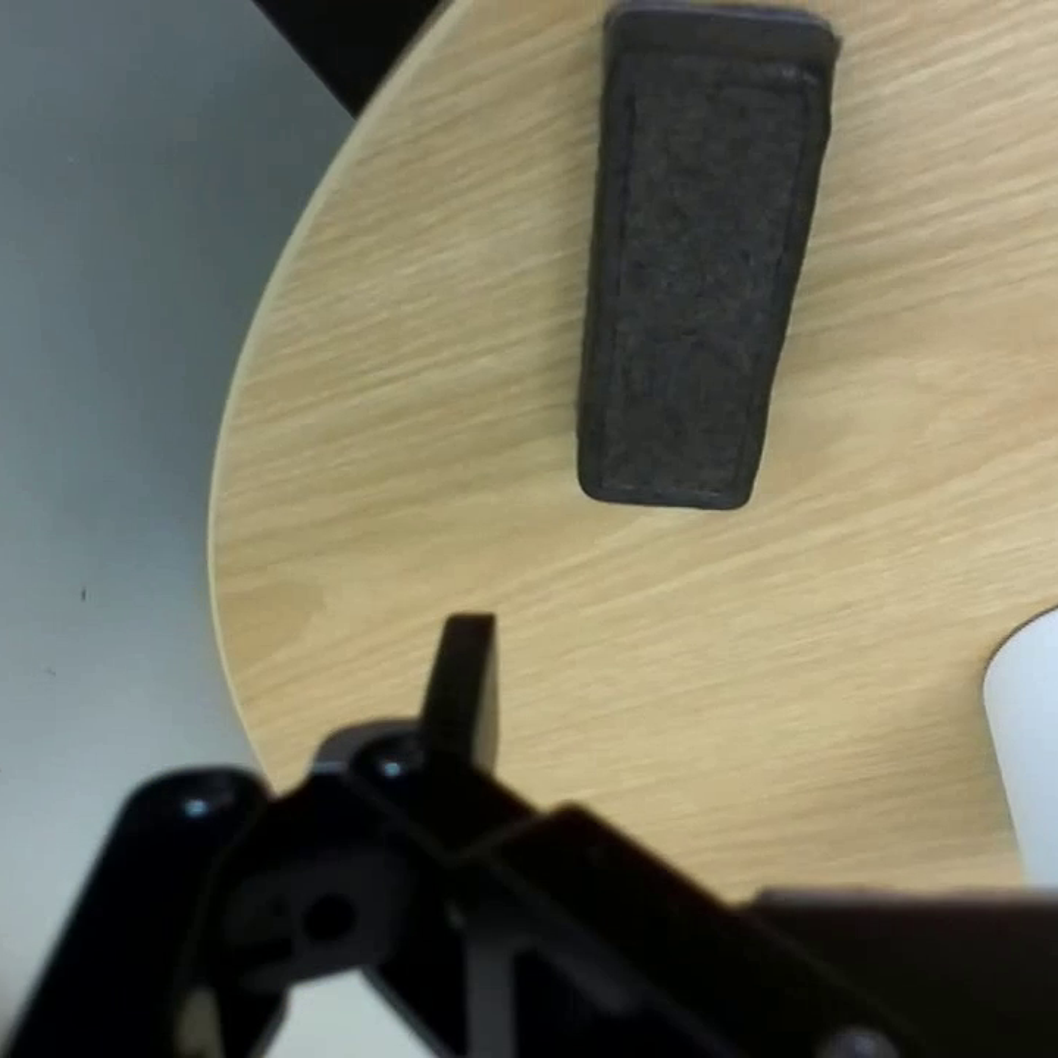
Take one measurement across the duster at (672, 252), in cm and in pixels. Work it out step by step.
Physical size ≈ 5.0 cm
Edges: (591, 247), (802, 262)
Size in the image = √((802 − 591)² + (262 − 247)²) = 212 px
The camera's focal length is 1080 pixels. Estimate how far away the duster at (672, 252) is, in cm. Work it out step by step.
Depth = focal length × physical size / size in the image = 1080 × 5.0 / 212 = 25.5 cm
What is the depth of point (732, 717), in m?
0.412
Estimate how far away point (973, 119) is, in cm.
25.2
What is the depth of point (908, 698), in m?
0.400
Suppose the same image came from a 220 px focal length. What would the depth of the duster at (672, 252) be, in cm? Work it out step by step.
Depth = focal length × physical size / size in the image = 220 × 5.0 / 212 = 5.2 cm
